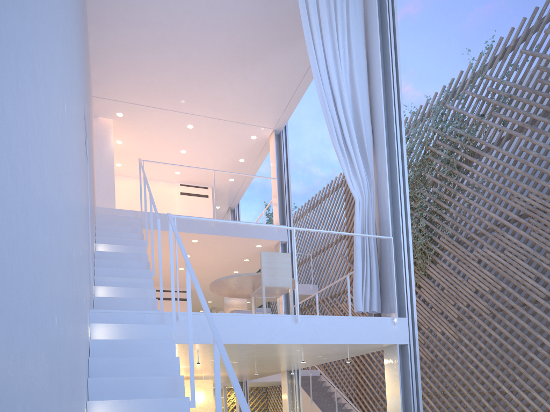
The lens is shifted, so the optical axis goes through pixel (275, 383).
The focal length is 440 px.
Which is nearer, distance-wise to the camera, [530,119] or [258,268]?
[530,119]

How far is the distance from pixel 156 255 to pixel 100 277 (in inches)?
81.2

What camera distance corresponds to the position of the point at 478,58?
4.27 metres

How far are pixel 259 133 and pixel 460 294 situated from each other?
2662 mm

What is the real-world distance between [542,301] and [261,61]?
3076mm

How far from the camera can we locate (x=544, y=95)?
3654 mm

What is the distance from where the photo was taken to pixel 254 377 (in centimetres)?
535

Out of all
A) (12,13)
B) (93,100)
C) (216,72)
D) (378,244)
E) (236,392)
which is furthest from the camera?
(93,100)

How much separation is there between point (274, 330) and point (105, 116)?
3317mm

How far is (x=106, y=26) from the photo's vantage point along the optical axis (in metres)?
3.25

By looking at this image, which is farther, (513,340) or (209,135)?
(209,135)

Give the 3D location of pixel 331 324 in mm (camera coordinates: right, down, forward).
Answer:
(329, -341, 2566)

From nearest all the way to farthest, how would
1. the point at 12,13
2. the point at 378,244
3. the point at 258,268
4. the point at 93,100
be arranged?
the point at 12,13, the point at 378,244, the point at 93,100, the point at 258,268

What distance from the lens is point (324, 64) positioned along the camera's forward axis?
2778mm

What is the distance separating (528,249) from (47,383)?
13.8 ft

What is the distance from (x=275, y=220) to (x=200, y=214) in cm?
146

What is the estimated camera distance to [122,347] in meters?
1.95

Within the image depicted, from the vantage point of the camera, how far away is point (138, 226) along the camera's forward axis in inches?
149

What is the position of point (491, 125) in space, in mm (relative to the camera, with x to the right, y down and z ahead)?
(2008, -2396, 4095)

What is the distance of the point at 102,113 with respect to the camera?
4.20 meters

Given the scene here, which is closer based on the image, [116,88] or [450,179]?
[116,88]

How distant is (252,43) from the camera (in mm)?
3465

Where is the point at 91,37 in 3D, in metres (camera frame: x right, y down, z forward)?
(-1.39, -2.62, 3.34)
